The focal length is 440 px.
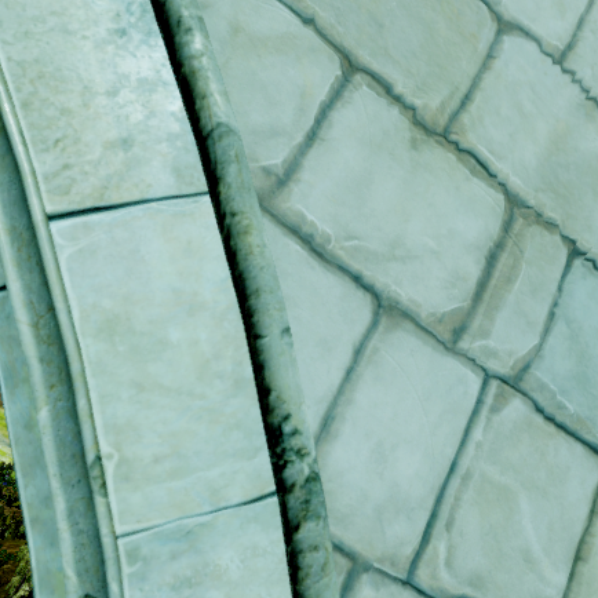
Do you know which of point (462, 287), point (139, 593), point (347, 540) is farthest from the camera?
point (462, 287)

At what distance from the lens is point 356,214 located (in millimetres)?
959

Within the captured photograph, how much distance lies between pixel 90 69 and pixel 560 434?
1.26m

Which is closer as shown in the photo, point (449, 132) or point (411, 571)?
point (411, 571)

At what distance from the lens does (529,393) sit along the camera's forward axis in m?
1.07

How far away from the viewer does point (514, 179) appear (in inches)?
45.6

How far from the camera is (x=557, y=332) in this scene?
112 cm

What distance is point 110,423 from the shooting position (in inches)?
27.0

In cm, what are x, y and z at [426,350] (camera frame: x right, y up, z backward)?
(27, -11, -97)

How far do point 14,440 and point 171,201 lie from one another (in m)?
0.51

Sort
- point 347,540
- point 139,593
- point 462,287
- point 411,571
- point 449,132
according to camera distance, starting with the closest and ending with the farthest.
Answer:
point 139,593 → point 347,540 → point 411,571 → point 462,287 → point 449,132

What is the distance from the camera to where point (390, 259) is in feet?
3.19

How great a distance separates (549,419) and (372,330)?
20.2 inches

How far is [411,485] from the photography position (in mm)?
902

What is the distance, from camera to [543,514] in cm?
102

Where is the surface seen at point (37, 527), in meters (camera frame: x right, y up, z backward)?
(-0.46, -0.40, -0.71)

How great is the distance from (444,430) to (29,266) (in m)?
0.88

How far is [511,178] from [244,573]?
42.3 inches

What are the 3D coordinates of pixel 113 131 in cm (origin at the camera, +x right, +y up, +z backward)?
(-33, 29, -77)

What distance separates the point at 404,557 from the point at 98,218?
34.2 inches

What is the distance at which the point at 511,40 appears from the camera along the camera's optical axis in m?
1.23

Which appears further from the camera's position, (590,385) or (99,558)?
(590,385)

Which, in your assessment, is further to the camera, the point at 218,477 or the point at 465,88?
the point at 465,88
